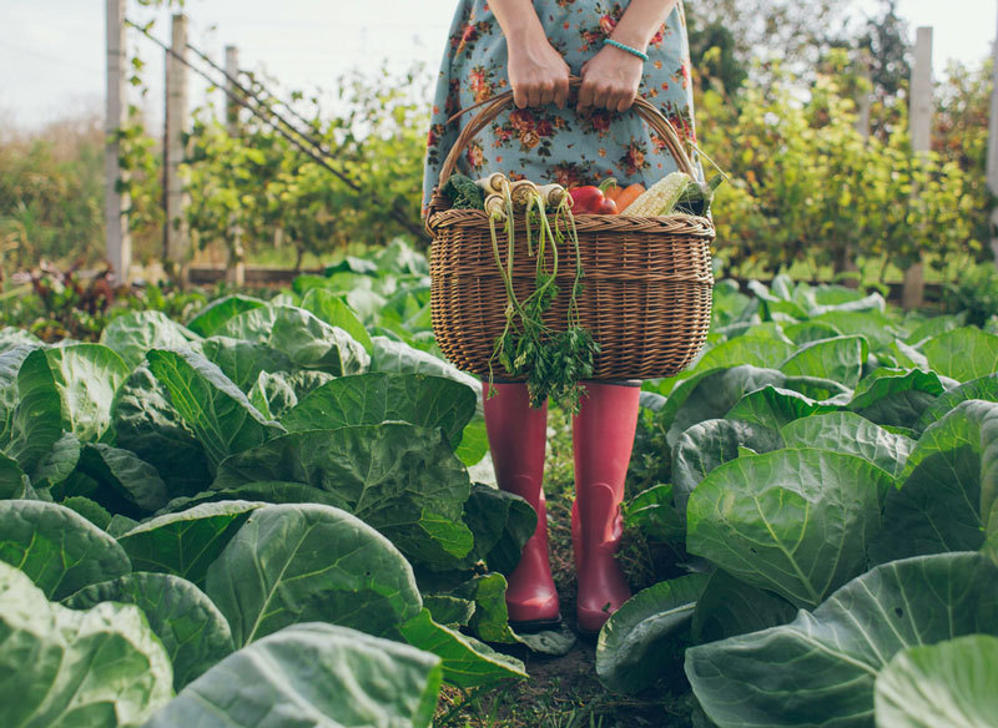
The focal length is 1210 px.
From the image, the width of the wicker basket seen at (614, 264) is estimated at forty-three centimetres.
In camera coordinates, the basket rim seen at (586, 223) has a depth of one hundred seventy-seven centimetres.
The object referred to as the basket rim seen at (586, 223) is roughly forty-three centimetres long.
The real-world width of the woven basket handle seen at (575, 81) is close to thirty-five centimetres.
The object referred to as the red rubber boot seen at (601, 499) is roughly forty-one centimetres long.
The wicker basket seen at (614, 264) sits one hundred eighty centimetres from the camera.
